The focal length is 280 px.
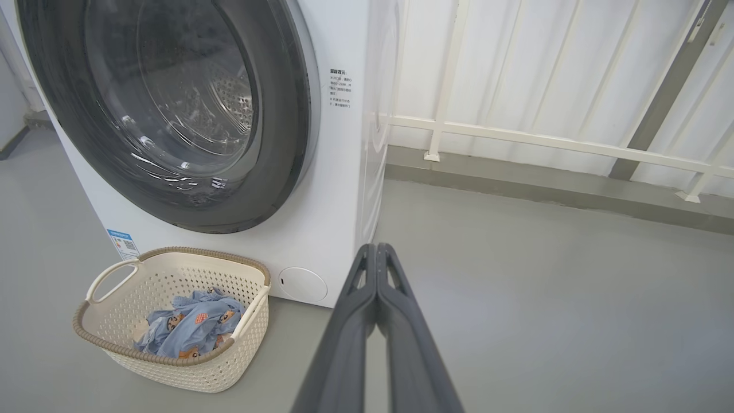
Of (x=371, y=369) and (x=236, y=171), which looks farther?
(x=371, y=369)

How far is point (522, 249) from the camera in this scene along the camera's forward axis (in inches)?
33.31

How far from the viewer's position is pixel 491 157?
50.39 inches

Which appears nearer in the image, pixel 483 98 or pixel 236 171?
pixel 236 171

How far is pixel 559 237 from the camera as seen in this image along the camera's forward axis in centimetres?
91.3

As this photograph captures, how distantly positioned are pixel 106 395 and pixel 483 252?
87.6cm

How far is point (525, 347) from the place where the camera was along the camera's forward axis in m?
0.57

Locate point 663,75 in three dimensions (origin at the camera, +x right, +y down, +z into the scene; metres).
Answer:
(1.067, -0.466, 0.951)

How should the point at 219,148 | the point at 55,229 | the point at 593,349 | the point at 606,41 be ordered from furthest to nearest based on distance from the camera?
the point at 606,41 → the point at 55,229 → the point at 593,349 → the point at 219,148

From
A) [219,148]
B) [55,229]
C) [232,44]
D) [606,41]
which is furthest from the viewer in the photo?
[606,41]

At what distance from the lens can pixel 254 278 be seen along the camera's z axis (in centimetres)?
54.9

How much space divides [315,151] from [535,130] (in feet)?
3.41

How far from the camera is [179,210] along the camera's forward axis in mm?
478

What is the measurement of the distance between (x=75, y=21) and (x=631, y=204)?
158.4 cm

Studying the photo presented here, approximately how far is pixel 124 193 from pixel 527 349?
819 mm

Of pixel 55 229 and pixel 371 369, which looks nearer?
pixel 371 369

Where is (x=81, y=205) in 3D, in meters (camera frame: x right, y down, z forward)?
(-0.901, -0.003, 0.878)

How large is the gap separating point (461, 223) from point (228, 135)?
2.439ft

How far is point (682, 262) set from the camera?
83.0 cm

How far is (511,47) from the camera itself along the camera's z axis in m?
0.99

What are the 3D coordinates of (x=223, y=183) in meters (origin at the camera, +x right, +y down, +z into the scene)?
(-0.223, -0.035, 0.450)

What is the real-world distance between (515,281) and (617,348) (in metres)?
0.23

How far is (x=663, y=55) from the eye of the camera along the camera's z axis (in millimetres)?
928
